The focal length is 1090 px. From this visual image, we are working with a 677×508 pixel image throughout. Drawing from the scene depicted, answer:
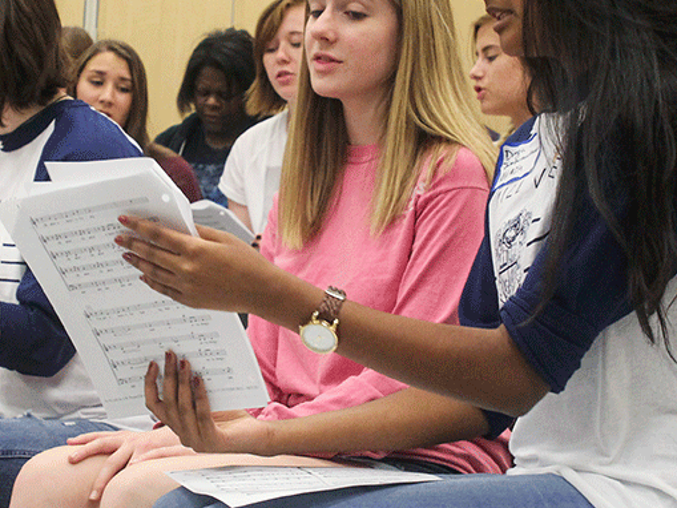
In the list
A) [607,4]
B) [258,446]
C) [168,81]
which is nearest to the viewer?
[607,4]

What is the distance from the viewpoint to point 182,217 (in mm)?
935

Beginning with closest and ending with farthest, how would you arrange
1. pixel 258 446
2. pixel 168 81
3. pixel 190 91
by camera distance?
pixel 258 446 → pixel 190 91 → pixel 168 81

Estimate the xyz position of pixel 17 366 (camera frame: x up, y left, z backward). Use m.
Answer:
(-0.16, 0.46, -1.53)

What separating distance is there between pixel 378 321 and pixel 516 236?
0.62ft

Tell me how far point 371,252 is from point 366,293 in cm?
6

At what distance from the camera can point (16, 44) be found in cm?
167

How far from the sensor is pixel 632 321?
3.19ft

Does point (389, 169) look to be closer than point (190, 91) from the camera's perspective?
Yes

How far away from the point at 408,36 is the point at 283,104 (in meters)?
1.69

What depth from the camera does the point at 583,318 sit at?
0.94 metres

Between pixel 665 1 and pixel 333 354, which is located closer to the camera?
pixel 665 1

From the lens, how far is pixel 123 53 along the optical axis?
9.98 feet

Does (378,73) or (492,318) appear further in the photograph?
(378,73)

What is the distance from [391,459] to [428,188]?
36 cm

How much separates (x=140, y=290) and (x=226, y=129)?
241cm

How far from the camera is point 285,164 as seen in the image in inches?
61.7

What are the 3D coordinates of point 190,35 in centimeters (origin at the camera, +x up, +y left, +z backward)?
(90, 60, -441)

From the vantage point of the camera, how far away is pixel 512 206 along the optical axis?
1098 mm

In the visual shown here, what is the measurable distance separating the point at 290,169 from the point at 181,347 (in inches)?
21.4

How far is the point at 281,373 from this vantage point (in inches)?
56.4

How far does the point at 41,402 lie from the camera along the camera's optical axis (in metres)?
1.62

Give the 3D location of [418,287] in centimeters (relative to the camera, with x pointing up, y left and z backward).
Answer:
(-4, -10, -133)
